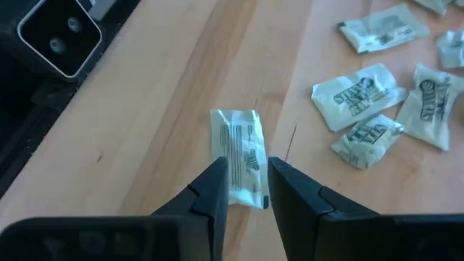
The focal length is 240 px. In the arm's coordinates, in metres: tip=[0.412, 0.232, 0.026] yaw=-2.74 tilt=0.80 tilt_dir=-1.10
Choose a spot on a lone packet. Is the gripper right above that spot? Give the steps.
Lone packet: pixel (238, 156)
Going straight down, the gripper lands at: (252, 183)
Offset right in the picture ≈ -0.008 m
Offset up in the picture ≈ 0.015 m
Picture right, in the arm's axes = (cos(yaw), sin(yaw)) = (cos(-2.74), sin(-2.74)) = (-0.920, -0.391)
Picture up, in the arm's axes = (-sin(yaw), cos(yaw)) = (0.391, -0.920)
Move = offset right × picture right + offset up × picture up = -0.008 × (-0.920, -0.391) + 0.015 × (0.391, -0.920) = (0.013, -0.011) m
New position = tip + move = (0.412, 0.232) + (0.013, -0.011) = (0.425, 0.221) m
Length of the move = √(0.013² + (-0.011)²) = 0.017 m
Lined up (within 0.02 m)? 0.017 < 0.02, so yes
